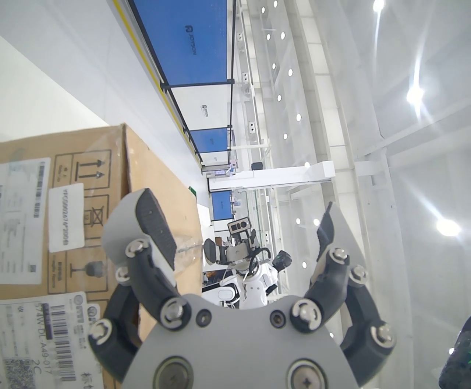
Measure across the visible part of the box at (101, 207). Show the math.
Physical size ≈ 14.2 cm
Edge pixels: (101, 128), (101, 311)
Apparent size = 311 − 128 = 183 px
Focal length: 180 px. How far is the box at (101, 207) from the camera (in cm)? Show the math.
Depth = focal length × physical size / apparent size = 180 × 14.2 / 183 = 14.0 cm
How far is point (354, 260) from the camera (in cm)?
8.1
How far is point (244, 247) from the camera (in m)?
0.430
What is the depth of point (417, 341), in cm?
313.4
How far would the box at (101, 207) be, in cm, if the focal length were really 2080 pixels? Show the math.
Depth = focal length × physical size / apparent size = 2080 × 14.2 / 183 = 161.4 cm
